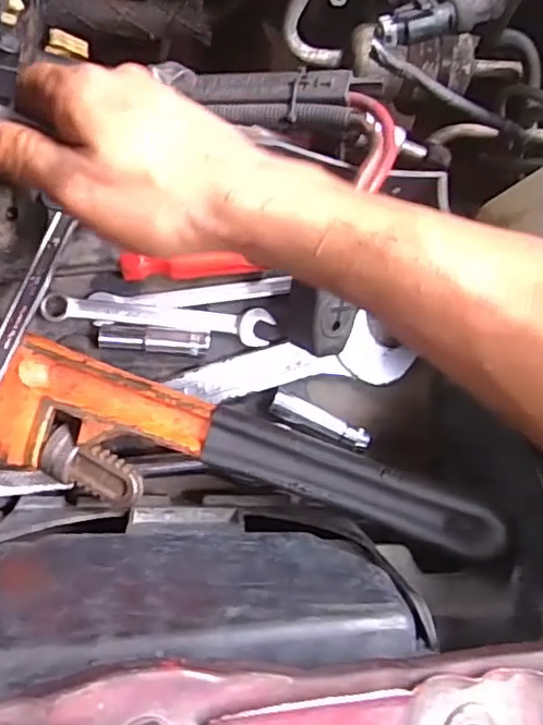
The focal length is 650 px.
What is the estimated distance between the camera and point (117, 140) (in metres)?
0.247

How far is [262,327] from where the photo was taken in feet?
1.299

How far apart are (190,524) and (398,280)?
18.6 cm

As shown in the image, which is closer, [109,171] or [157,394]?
[109,171]

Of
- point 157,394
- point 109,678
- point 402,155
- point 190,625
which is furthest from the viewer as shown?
point 402,155

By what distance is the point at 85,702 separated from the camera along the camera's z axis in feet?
0.572

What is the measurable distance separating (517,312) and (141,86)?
17.2 cm

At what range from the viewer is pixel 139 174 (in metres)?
0.247

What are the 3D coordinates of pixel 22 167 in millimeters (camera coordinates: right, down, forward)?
(-101, -80, 262)

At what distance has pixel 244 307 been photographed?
1.304ft

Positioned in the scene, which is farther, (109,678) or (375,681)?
(375,681)

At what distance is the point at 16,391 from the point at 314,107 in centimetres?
24.5

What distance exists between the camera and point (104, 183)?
0.249 meters

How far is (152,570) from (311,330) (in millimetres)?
155

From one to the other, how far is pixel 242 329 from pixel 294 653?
207mm

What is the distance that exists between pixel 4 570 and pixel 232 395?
0.168 metres

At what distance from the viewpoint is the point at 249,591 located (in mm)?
251

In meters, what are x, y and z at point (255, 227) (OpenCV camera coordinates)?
(-0.006, -0.051, 0.242)

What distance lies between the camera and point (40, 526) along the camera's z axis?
335 mm

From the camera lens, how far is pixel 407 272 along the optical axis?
0.226 m

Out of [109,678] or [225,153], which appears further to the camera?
[225,153]

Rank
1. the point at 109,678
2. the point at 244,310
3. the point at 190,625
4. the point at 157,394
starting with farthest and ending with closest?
the point at 244,310
the point at 157,394
the point at 190,625
the point at 109,678

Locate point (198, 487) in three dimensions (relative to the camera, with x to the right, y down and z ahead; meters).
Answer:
(-0.045, 0.077, 0.401)
